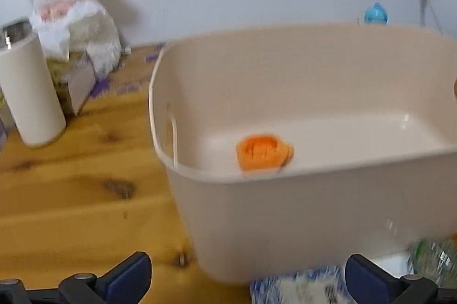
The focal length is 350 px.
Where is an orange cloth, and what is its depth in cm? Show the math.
Location: (258, 152)
Opposite edges: (237, 154), (293, 149)
Apparent size = √((293 - 237)² + (154 - 149)²) = 56 px
Actual size ≈ 5.4 cm
Depth = focal length · actual size / apparent size = 350 · 5.4 / 56 = 33.8 cm
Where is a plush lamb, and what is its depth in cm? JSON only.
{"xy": [68, 18], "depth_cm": 42.2}
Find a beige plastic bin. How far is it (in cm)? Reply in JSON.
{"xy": [393, 164], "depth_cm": 15.8}
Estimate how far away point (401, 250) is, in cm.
23.4
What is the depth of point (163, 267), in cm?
25.2
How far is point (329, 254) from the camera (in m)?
0.212
